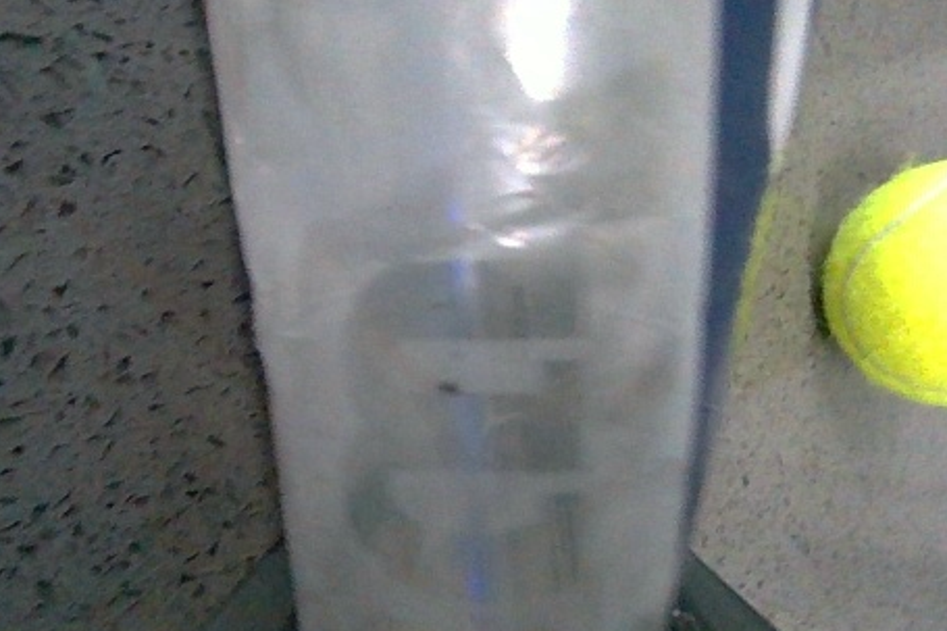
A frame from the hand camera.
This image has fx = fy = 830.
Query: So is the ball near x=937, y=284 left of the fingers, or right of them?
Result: right
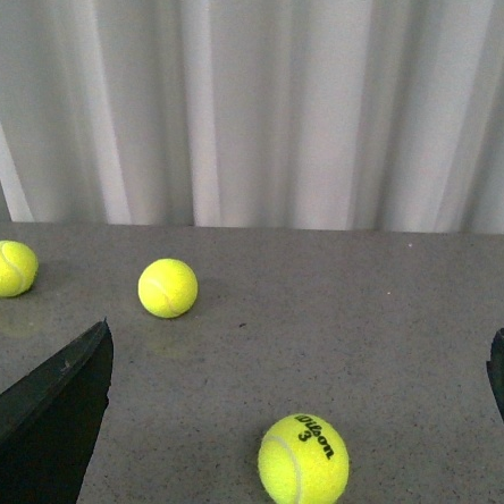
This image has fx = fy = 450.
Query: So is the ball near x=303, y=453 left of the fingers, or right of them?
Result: right
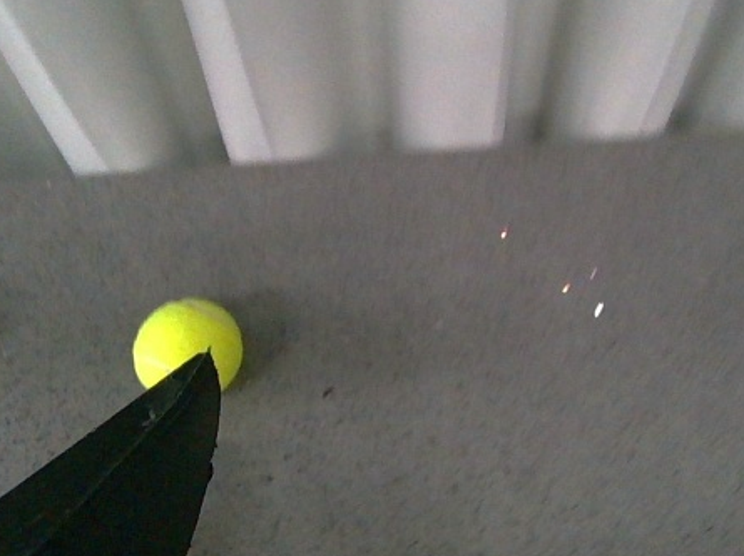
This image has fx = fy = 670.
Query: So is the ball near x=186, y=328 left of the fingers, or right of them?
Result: left
